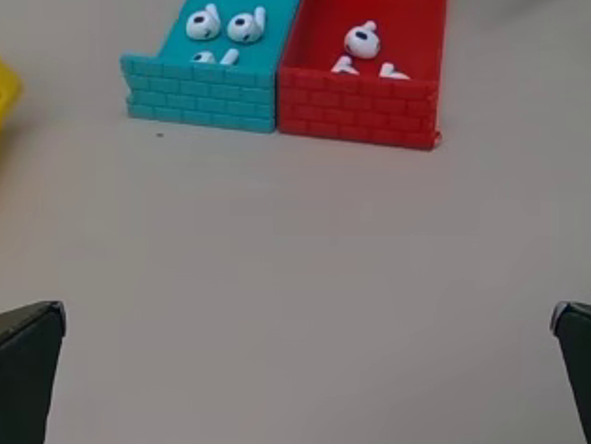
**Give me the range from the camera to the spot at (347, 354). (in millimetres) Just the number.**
259

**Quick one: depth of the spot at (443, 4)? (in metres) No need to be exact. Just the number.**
0.41

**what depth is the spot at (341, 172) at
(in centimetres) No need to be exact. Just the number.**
32

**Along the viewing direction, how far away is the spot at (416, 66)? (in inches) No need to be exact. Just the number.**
15

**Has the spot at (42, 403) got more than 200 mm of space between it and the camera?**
no

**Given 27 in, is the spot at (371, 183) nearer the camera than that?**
yes

